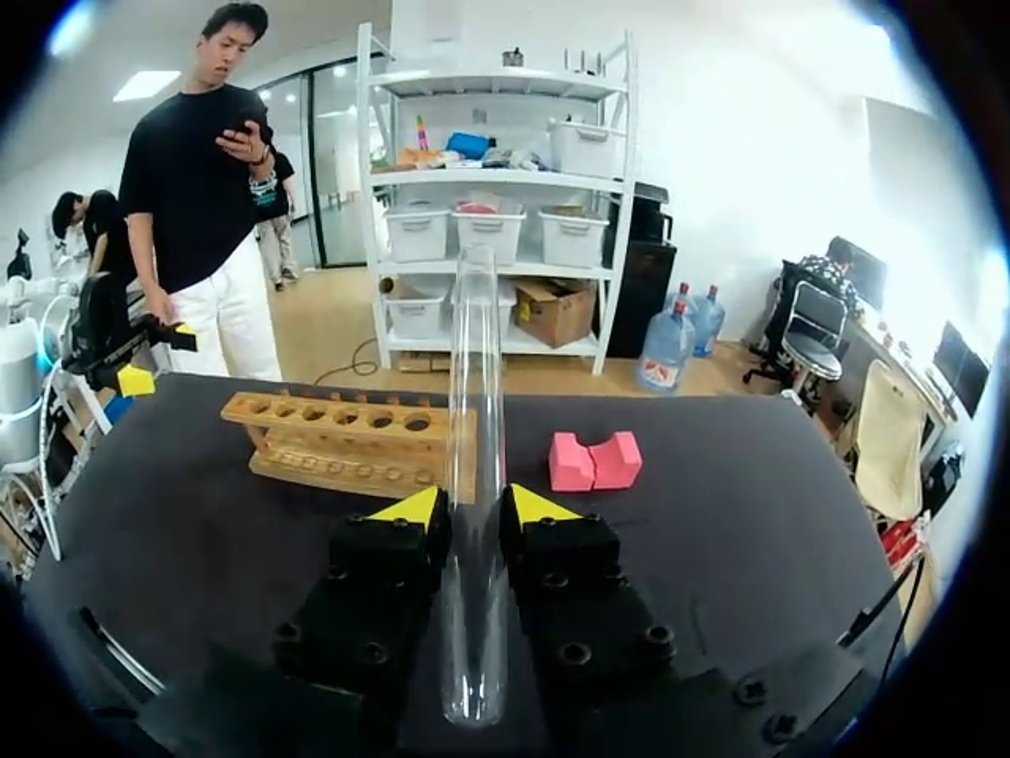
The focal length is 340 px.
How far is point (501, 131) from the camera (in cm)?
147.4
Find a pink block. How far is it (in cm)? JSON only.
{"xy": [573, 472], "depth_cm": 28.0}
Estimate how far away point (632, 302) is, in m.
1.663
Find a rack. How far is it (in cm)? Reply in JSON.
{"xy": [605, 98], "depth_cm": 117.3}
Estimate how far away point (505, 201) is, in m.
1.235
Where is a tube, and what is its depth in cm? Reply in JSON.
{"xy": [475, 580], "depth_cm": 9.2}
